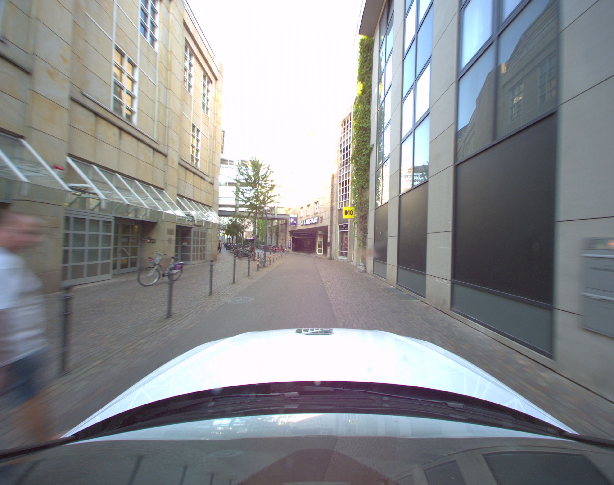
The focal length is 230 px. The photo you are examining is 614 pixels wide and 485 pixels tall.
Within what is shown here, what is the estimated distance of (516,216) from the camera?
326cm

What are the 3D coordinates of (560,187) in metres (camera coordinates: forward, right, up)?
(2.67, 2.90, 0.62)

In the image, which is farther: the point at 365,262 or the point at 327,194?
the point at 327,194

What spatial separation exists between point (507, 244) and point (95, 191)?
35.2 feet

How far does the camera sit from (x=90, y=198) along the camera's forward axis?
8218mm

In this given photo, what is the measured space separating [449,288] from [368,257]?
6751mm

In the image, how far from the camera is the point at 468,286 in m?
4.23

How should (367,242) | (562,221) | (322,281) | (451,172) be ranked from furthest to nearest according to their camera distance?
(367,242) → (322,281) → (451,172) → (562,221)

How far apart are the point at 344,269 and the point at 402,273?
6.10 metres

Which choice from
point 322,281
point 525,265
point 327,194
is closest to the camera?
point 525,265

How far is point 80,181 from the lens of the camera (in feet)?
23.4

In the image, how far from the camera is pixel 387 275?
860 cm

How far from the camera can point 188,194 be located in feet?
43.1

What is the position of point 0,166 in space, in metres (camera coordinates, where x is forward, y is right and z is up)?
(4.78, -6.47, 1.53)

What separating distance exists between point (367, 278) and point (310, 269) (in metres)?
4.47

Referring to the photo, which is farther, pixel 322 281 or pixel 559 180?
pixel 322 281

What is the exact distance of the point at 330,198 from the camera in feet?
72.3

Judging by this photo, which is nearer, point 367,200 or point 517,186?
point 517,186

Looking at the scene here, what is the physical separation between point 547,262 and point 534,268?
19 centimetres

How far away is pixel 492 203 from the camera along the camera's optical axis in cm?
373

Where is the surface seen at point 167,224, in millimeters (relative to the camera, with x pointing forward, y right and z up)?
(11087, -6958, 779)

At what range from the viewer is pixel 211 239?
1617 centimetres

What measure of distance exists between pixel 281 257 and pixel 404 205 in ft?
61.4
